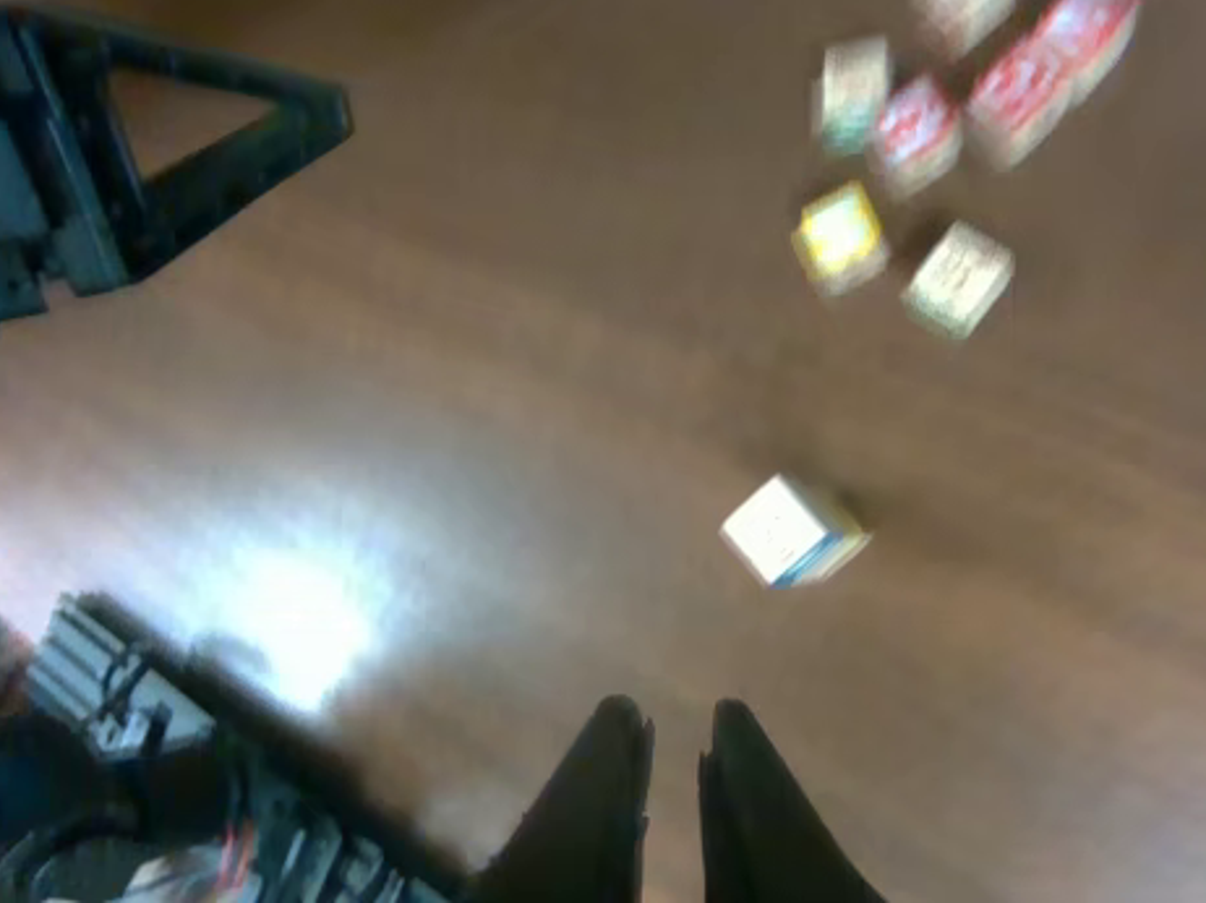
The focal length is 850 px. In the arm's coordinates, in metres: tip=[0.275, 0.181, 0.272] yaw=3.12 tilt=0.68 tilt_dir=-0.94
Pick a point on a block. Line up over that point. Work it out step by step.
Block: at (794, 536)
Where the gripper would land: (980, 574)
Offset right in the picture ≈ -0.076 m
Offset up in the picture ≈ 0.015 m
Picture right, in the arm's axes = (cos(yaw), sin(yaw)) = (cos(3.12), sin(3.12)) = (-1.000, 0.022)
Picture up, in the arm's axes = (-sin(yaw), cos(yaw)) = (-0.022, -1.000)
Move = offset right · picture right + offset up · picture up = -0.076 · (-1.000, 0.022) + 0.015 · (-0.022, -1.000) = (0.076, -0.017) m
New position = tip + move = (0.275, 0.181) + (0.076, -0.017) = (0.351, 0.164) m
Distance to move = √(0.076² + (-0.017)²) = 0.078 m
Lined up before moving (within 0.02 m)? 0.078 ≥ 0.02, so no
